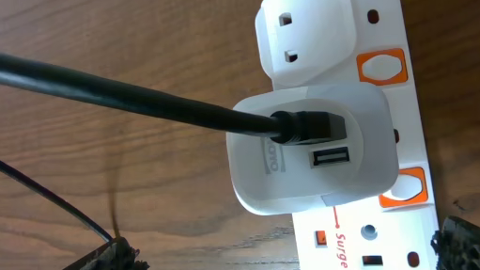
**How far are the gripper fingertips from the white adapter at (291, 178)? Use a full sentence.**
The white adapter at (291, 178) is located 31 millimetres from the end effector's fingertips.

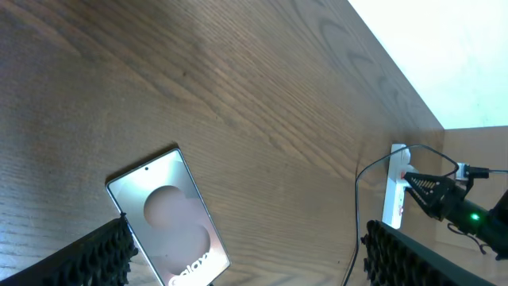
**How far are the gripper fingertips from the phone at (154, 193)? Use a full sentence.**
The phone at (154, 193) is located 194 millimetres from the end effector's fingertips.

